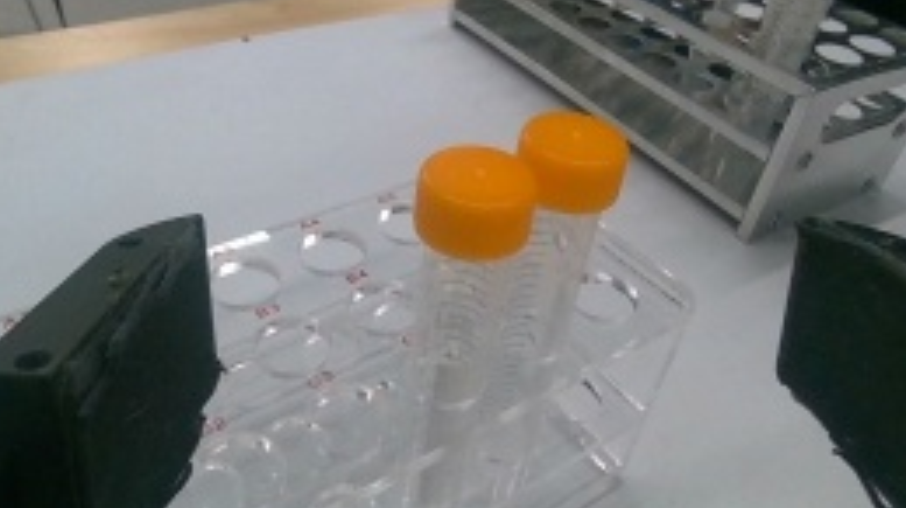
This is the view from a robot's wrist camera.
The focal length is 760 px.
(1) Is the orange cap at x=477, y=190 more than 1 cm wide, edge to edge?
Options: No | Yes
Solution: Yes
